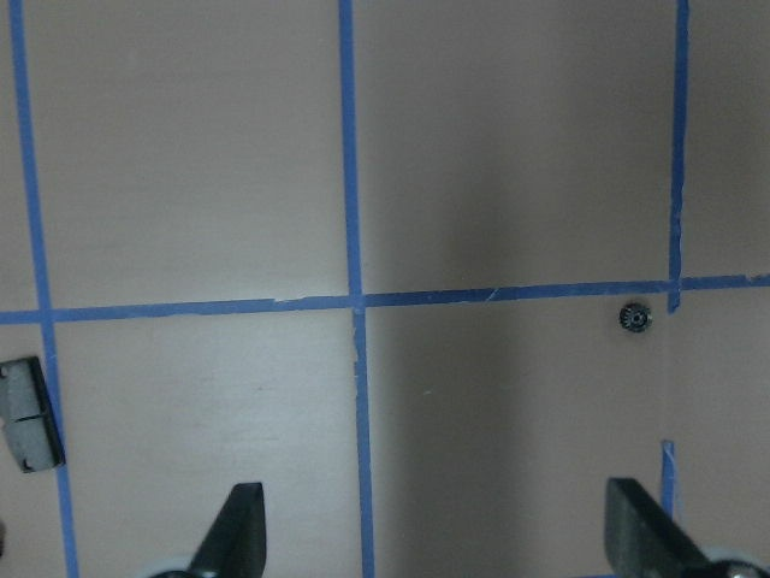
What depth would a depth sensor at the camera report for the small dark toothed bearing gear at pixel (634, 316)? Roughly is fine. Say it as you would aloud.
Four hundred twenty-six millimetres.
In the wrist camera's image, what's the vertical gap between the small dark toothed bearing gear at pixel (634, 316) and the gripper's pointing direction? Roughly is fine. Say it as you would aloud.
Eight millimetres up.
What's the sideways correction so the jaws line up with the small dark toothed bearing gear at pixel (634, 316)? Roughly is fine. Say it as you would aloud.
One hundred seventy-four millimetres right.
